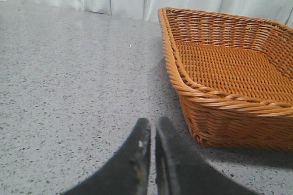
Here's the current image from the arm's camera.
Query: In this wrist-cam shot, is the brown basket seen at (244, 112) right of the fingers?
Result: yes
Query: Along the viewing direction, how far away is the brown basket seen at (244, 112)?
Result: 183 millimetres
